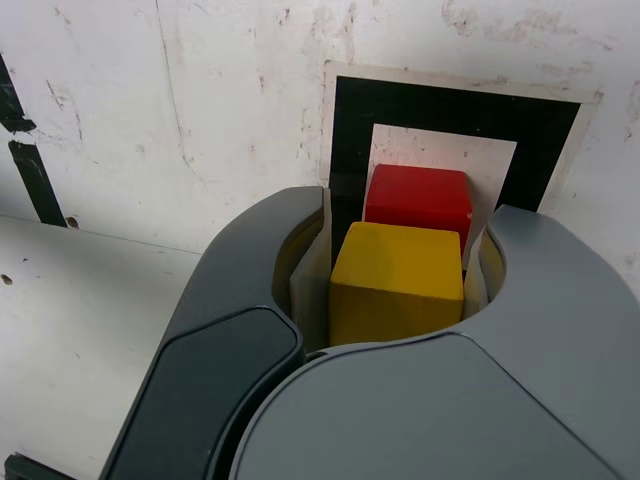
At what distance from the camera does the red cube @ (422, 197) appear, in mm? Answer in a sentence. The z-distance from the camera to the red cube @ (422, 197) is 155 millimeters.
